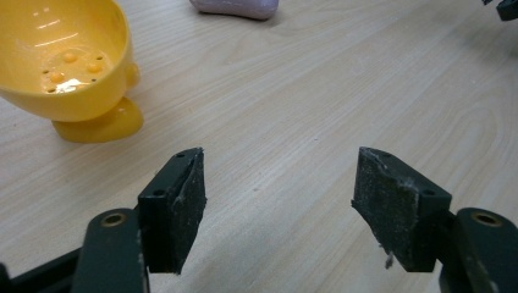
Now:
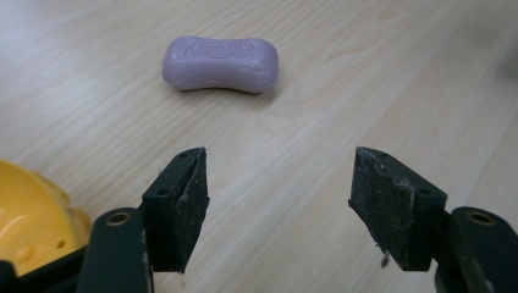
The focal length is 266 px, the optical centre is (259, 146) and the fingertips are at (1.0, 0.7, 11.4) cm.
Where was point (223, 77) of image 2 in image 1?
out of view
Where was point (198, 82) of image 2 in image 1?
[216, 1]
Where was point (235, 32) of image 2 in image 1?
out of view
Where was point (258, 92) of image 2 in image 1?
[263, 18]
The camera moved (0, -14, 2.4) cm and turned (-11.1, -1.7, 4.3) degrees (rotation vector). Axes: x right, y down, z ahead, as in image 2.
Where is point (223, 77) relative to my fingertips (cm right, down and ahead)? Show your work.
In image 1: out of view, so can't triangulate
Depth by eye ≈ 20.8 cm
Right of the camera = (x − centre x) × depth ÷ focal length = (223 − 259) × 20.8 ÷ 266 = -2.8 cm
Down from the camera = (y − centre y) × depth ÷ focal length = (77 − 146) × 20.8 ÷ 266 = -5.4 cm
From the fingertips = (right, down, depth) − fingertips = (-2.8, -5.4, 20.8) − (1.0, 0.7, 11.4) = (-3.8, -6.1, 9.4) cm
Between the fingers? no
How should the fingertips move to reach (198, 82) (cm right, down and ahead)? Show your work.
In image 1: (216, 1)
Lens distortion: small
With the camera's turn undone = (216, 1) rotated by (11.1, 1.7, -4.3) degrees = (204, -70)
Parallax in y = -70 − 82 = -152 px
Pixels from centre = -70 − 146 = -216 px
Depth = (focal length × move down − pixels from centre × move ahead) ÷ parallax = (266 × (-14) − (-216) × 2.4) ÷ (-152) = (-3724 − (-518.4)) ÷ (-152) = -3205.6 ÷ (-152) = 21.1 cm
Right of the camera = (x − centre x) × depth ÷ focal length = (198 − 259) × 21.1 ÷ 266 = -4.8 cm
Down from the camera = (y − centre y) × depth ÷ focal length = (82 − 146) × 21.1 ÷ 266 = -5.1 cm
From the fingertips = (right, down, depth) − fingertips = (-4.8, -5.1, 21.1) − (1.0, 0.7, 11.4) = (-5.8, -5.8, 9.7) cm
Between the fingers? no
